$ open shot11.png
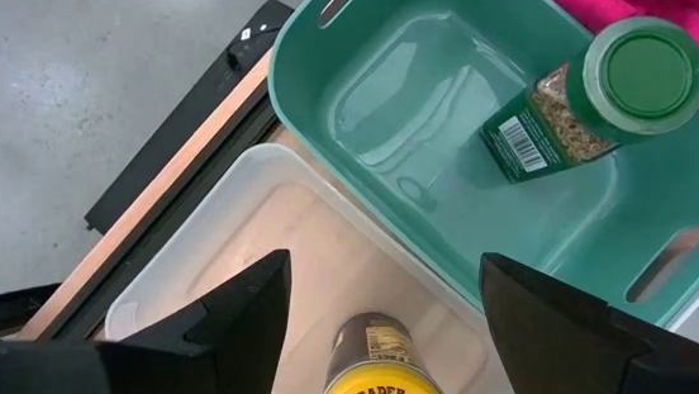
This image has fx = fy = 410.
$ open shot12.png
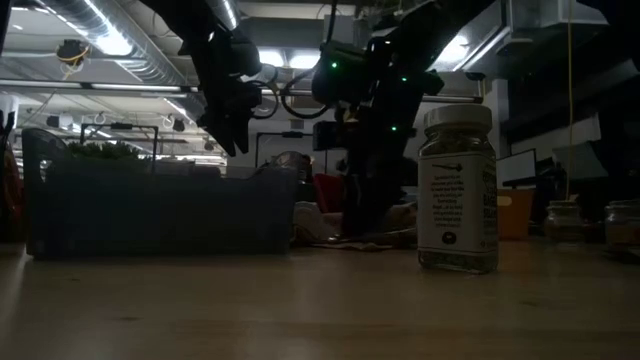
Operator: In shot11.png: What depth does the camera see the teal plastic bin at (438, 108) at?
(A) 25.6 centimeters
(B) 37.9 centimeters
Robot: (A) 25.6 centimeters
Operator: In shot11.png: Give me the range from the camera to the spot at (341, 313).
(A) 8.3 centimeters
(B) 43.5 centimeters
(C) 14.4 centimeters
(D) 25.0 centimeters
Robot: (D) 25.0 centimeters
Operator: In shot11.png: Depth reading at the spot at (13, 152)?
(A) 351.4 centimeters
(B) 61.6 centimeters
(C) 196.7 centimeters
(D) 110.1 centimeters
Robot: (D) 110.1 centimeters
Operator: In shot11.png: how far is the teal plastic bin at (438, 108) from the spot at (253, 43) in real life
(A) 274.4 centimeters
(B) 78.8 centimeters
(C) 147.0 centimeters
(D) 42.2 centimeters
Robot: (D) 42.2 centimeters
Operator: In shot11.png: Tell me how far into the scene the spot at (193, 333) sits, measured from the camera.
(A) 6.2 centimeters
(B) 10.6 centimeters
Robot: (A) 6.2 centimeters
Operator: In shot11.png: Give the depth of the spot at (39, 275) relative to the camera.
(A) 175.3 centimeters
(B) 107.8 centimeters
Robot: (B) 107.8 centimeters
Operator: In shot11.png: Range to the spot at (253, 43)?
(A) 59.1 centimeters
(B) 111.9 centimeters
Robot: (A) 59.1 centimeters
